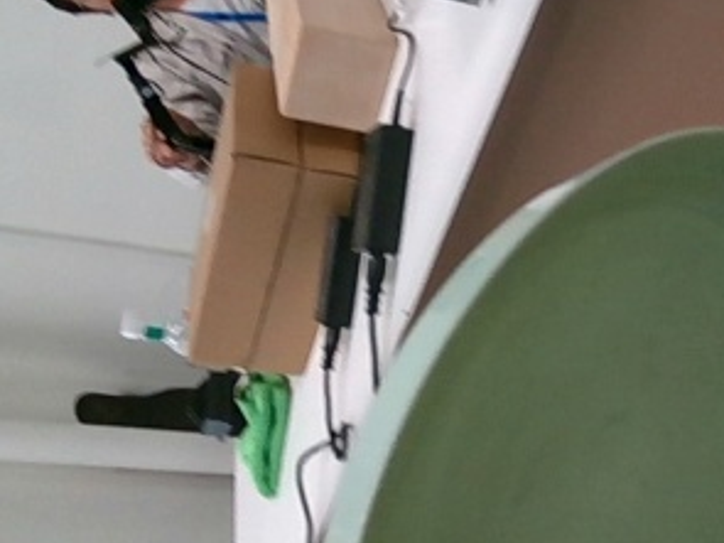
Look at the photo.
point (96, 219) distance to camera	93 in
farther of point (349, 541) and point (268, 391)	Point (268, 391)
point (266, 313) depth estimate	41 in
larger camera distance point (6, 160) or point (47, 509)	Point (47, 509)
